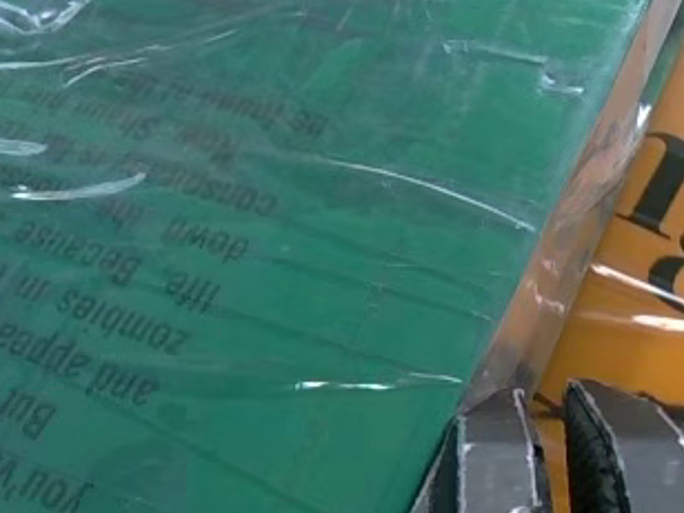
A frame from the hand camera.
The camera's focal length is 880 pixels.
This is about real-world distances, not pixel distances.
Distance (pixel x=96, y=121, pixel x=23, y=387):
0.039 m
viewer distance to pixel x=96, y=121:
0.127 m
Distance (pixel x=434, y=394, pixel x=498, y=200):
0.025 m
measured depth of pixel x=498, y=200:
0.103 m
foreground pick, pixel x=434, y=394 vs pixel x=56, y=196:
pixel x=434, y=394
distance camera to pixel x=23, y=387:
0.107 m
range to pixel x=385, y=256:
0.103 m
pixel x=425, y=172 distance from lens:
0.108 m
